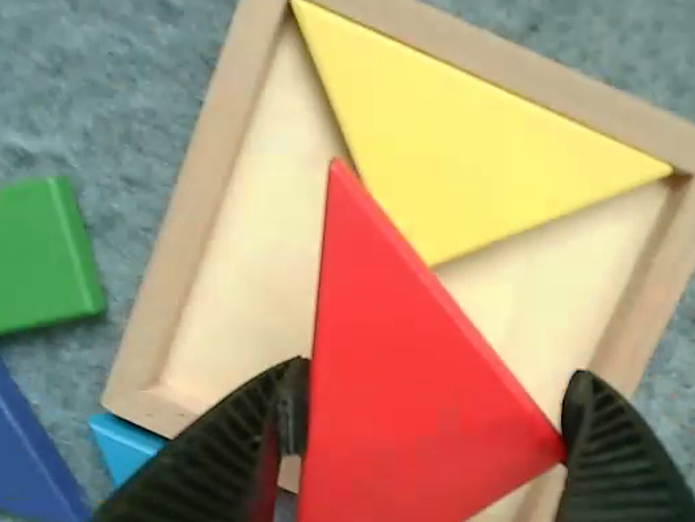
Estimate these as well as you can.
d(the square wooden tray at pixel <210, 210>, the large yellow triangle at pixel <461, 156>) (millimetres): 61
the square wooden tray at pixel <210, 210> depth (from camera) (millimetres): 148
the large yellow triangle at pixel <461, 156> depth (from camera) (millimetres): 141
